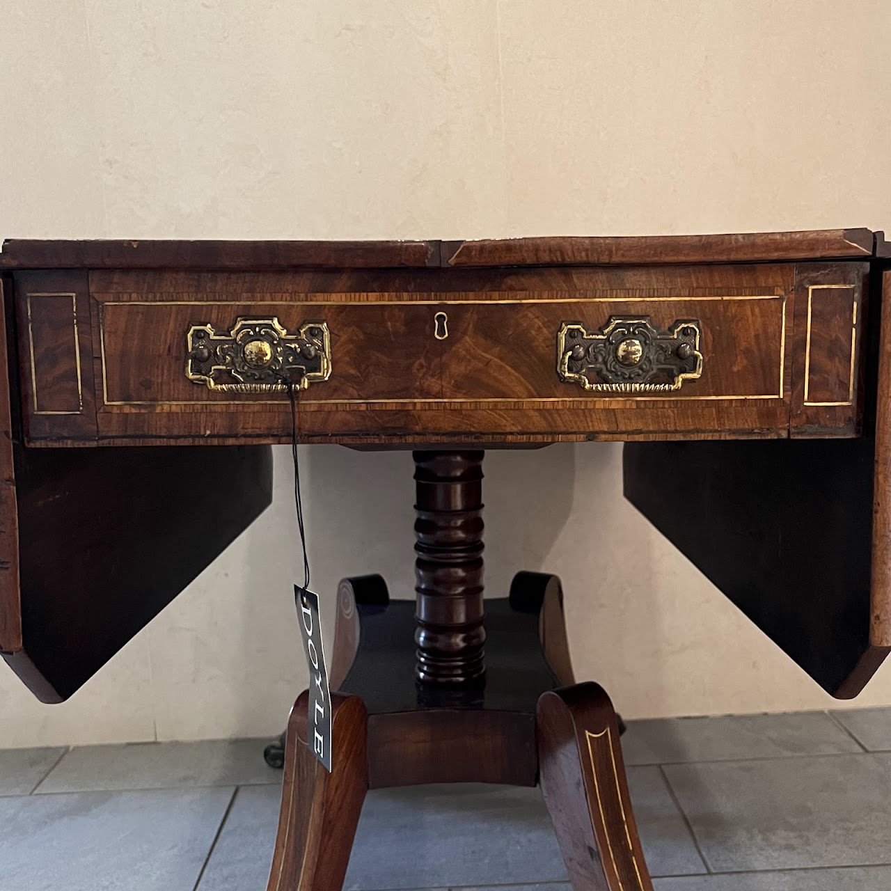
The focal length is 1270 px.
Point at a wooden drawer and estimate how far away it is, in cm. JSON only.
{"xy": [452, 356], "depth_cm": 84.7}
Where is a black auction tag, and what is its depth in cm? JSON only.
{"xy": [315, 677], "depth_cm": 91.1}
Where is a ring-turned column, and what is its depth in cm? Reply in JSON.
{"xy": [449, 566], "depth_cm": 113.3}
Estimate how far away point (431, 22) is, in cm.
136.5
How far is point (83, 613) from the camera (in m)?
0.957
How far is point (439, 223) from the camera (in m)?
1.399
